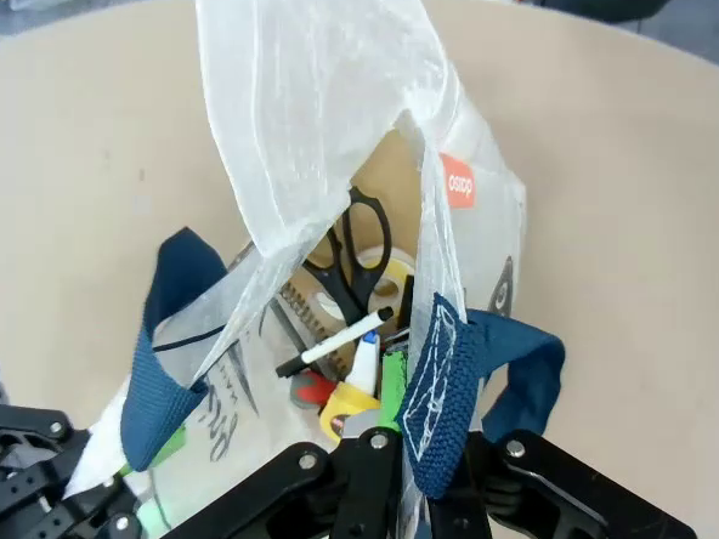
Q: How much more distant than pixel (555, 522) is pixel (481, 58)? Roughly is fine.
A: approximately 26 cm
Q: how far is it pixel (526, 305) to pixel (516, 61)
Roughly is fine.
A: approximately 21 cm
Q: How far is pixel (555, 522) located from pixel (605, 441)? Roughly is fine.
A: approximately 35 cm
